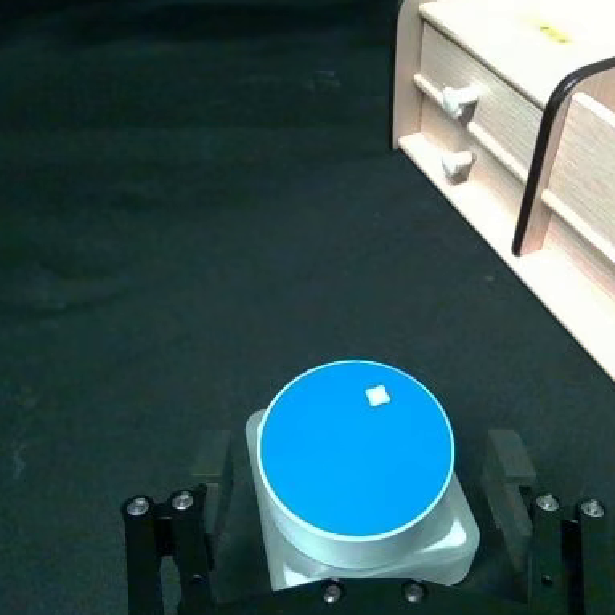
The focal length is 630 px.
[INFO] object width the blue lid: 4.9 cm.
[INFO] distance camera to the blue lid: 15.5 cm.
